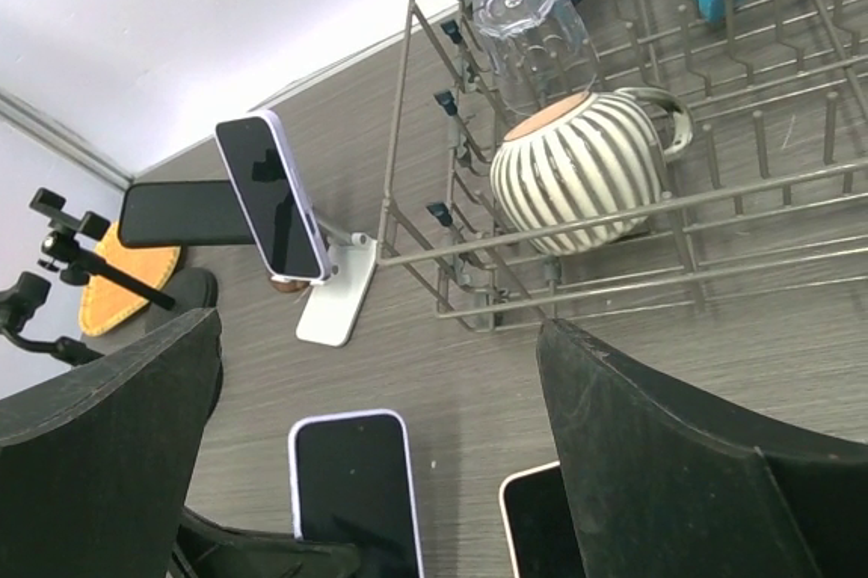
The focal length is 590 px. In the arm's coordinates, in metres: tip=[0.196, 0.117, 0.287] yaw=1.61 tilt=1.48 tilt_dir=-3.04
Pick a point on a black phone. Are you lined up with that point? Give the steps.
Black phone: at (544, 550)
Spot straight below the gripper: (658, 515)
Offset right in the image ≈ -0.067 m
Offset up in the image ≈ -0.014 m
Image right, in the arm's axes = (cos(yaw), sin(yaw)) = (cos(1.61), sin(1.61)) = (-0.039, 0.999)
Image up, in the arm's axes = (-sin(yaw), cos(yaw)) = (-0.999, -0.039)
Move = offset right × image right + offset up × image up = -0.067 × (-0.039, 0.999) + (-0.014) × (-0.999, -0.039) = (0.017, -0.066) m
Goal = tip + move = (0.196, 0.117) + (0.017, -0.066) = (0.213, 0.051) m
Length of the move = √(0.017² + (-0.066)²) = 0.068 m
Lined up (within 0.02 m)? 0.068 ≥ 0.02, so no
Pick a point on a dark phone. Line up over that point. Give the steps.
Dark phone: at (349, 459)
Spot straight below the gripper: (658, 515)
Offset right in the image ≈ -0.168 m
Offset up in the image ≈ 0.041 m
Image right, in the arm's axes = (cos(yaw), sin(yaw)) = (cos(1.61), sin(1.61)) = (-0.039, 0.999)
Image up, in the arm's axes = (-sin(yaw), cos(yaw)) = (-0.999, -0.039)
Move = offset right × image right + offset up × image up = -0.168 × (-0.039, 0.999) + 0.041 × (-0.999, -0.039) = (-0.034, -0.169) m
Goal = tip + move = (0.196, 0.117) + (-0.034, -0.169) = (0.162, -0.052) m
Length of the move = √((-0.034)² + (-0.169)²) = 0.172 m
Lined up before moving (within 0.02 m)? 0.172 ≥ 0.02, so no
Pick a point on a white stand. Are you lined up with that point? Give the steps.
White stand: at (335, 301)
Spot straight below the gripper: (658, 515)
Offset right in the image ≈ -0.240 m
Offset up in the image ≈ 0.214 m
Image right, in the arm's axes = (cos(yaw), sin(yaw)) = (cos(1.61), sin(1.61)) = (-0.039, 0.999)
Image up, in the arm's axes = (-sin(yaw), cos(yaw)) = (-0.999, -0.039)
Move = offset right × image right + offset up × image up = -0.240 × (-0.039, 0.999) + 0.214 × (-0.999, -0.039) = (-0.204, -0.248) m
Goal = tip + move = (0.196, 0.117) + (-0.204, -0.248) = (-0.008, -0.131) m
Length of the move = √((-0.204)² + (-0.248)²) = 0.321 m
Lined up (within 0.02 m)? 0.321 ≥ 0.02, so no
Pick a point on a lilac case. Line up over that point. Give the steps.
Lilac case: at (269, 116)
Spot straight below the gripper: (658, 515)
Offset right in the image ≈ -0.174 m
Offset up in the image ≈ 0.274 m
Image right, in the arm's axes = (cos(yaw), sin(yaw)) = (cos(1.61), sin(1.61)) = (-0.039, 0.999)
Image up, in the arm's axes = (-sin(yaw), cos(yaw)) = (-0.999, -0.039)
Move = offset right × image right + offset up × image up = -0.174 × (-0.039, 0.999) + 0.274 × (-0.999, -0.039) = (-0.267, -0.185) m
Goal = tip + move = (0.196, 0.117) + (-0.267, -0.185) = (-0.071, -0.068) m
Length of the move = √((-0.267)² + (-0.185)²) = 0.325 m
Lined up before moving (within 0.02 m)? 0.325 ≥ 0.02, so no
